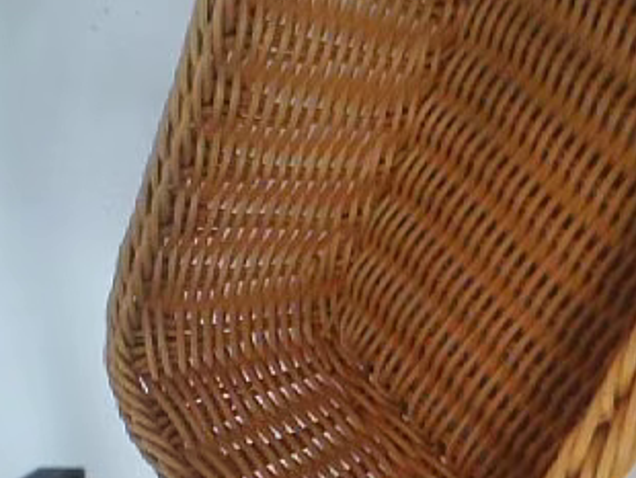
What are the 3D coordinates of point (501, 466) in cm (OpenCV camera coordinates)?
(6.2, 7.6, 34.4)

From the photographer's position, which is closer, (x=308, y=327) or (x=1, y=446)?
(x=308, y=327)

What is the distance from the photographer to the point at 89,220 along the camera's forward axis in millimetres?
552

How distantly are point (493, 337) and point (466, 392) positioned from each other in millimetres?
23

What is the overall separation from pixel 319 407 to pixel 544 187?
11.6 centimetres

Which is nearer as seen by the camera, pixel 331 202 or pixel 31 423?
pixel 331 202

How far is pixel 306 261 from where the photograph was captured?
1.265 ft

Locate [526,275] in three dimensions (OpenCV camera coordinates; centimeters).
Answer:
(6.8, 1.2, 33.4)

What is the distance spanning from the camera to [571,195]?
0.32 metres

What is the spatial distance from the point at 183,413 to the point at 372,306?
0.08 metres

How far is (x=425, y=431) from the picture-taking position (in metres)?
0.37

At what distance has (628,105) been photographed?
30.1 cm

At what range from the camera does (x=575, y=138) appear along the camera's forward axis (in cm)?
31.6

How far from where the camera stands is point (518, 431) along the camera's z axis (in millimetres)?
339

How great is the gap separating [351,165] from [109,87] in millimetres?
196

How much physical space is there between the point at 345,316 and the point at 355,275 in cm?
1.7

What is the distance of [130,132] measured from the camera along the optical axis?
1.682 feet

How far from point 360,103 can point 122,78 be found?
7.47 inches

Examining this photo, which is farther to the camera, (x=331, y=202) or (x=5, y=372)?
(x=5, y=372)

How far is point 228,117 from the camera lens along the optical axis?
34.1 cm

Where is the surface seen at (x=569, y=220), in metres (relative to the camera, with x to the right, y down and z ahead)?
(0.078, -0.006, 0.319)
